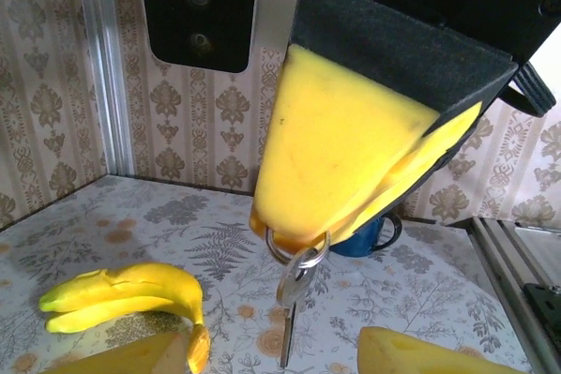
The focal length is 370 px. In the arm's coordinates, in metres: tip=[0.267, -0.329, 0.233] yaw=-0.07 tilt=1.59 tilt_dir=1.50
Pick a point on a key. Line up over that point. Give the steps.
Key: at (291, 289)
Going straight down, the gripper lands at: (271, 347)
Gap right in the image ≈ 0.004 m
Gap up in the image ≈ -0.002 m
Image right, in the arm's axes = (cos(yaw), sin(yaw)) = (cos(-0.07), sin(-0.07)) = (0.998, -0.070)
Image up, in the arm's axes = (-sin(yaw), cos(yaw)) = (0.070, 0.998)
Move = gap right * image right + gap up * image up = 0.004 * (0.998, -0.070) + (-0.002) * (0.070, 0.998) = (0.004, -0.002) m
Target = tip + move = (0.267, -0.329) + (0.004, -0.002) = (0.271, -0.331) m
Length of the move = sqrt(0.004^2 + (-0.002)^2) = 0.004 m
Lined up before moving (within 0.02 m)? 0.004 < 0.02, so yes
